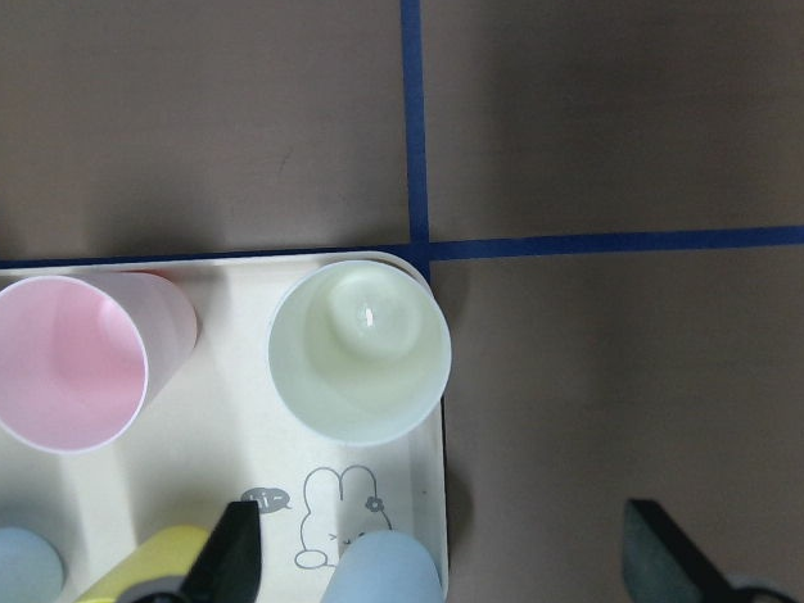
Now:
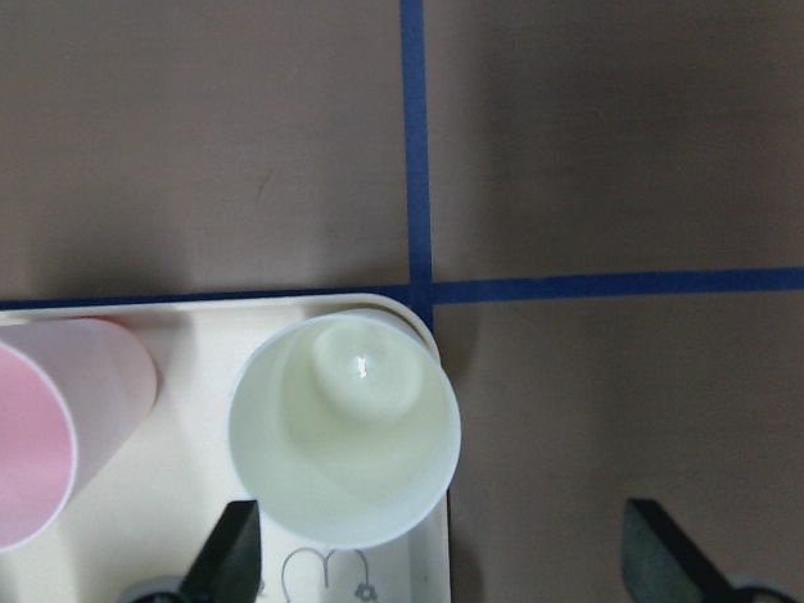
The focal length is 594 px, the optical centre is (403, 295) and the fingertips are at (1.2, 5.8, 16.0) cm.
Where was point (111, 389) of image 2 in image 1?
[164, 329]
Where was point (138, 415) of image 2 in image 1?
[184, 353]
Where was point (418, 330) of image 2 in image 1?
[417, 281]
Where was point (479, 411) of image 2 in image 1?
[470, 351]
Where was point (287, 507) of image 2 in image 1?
[313, 417]
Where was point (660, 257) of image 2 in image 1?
[643, 220]
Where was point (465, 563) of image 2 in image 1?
[458, 481]
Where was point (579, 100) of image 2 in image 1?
[568, 87]
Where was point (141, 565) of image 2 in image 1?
[185, 482]
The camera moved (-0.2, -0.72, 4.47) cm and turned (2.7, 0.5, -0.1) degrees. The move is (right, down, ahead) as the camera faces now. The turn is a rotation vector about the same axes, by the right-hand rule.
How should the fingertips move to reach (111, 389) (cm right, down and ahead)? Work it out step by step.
Same point in image 1: (164, 329)
Lens distortion: small
Without the rotation = (164, 329) rotated by (-2.7, -0.5, 0.1) degrees = (157, 357)
Disparity in x = 157 − 111 = 46 px
Pixels from centre = 157 − 403 = -246 px
Depth = (focal length × move right − pixels from centre × move ahead) ÷ disparity = (594 × (-0.2) − (-246) × 4.47) ÷ 46 = (-118.8 − (-1099.62)) ÷ 46 = 980.82 ÷ 46 = 21.3 cm
Right of the camera = (x − centre x) × depth ÷ focal length = (111 − 403) × 21.3 ÷ 594 = -10.5 cm
Down from the camera = (y − centre y) × depth ÷ focal length = (389 − 295) × 21.3 ÷ 594 = 3.4 cm
From the fingertips = (right, down, depth) − fingertips = (-10.5, 3.4, 21.3) − (1.2, 5.8, 16.0) = (-11.7, -2.4, 5.3) cm
Is that point where the fingertips would close? no
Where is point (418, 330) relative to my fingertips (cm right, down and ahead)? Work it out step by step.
Same point in image 1: (417, 281)
Lens distortion: small
Without the rotation = (417, 281) rotated by (-2.7, -0.5, 0.1) degrees = (412, 309)
Disparity in y = 309 − 330 = -21 px
Pixels from centre = 309 − 295 = 14 px
Depth = (focal length × move down − pixels from centre × move ahead) ÷ disparity = (594 × (-0.72) − 14 × 4.47) ÷ (-21) = (-427.68 − 62.58) ÷ (-21) = -490.26 ÷ (-21) = 23.3 cm
Right of the camera = (x − centre x) × depth ÷ focal length = (418 − 403) × 23.3 ÷ 594 = 0.6 cm
Down from the camera = (y − centre y) × depth ÷ focal length = (330 − 295) × 23.3 ÷ 594 = 1.4 cm
From the fingertips = (right, down, depth) − fingertips = (0.6, 1.4, 23.3) − (1.2, 5.8, 16.0) = (-0.6, -4.4, 7.3) cm
Is that point where the fingertips would close? no
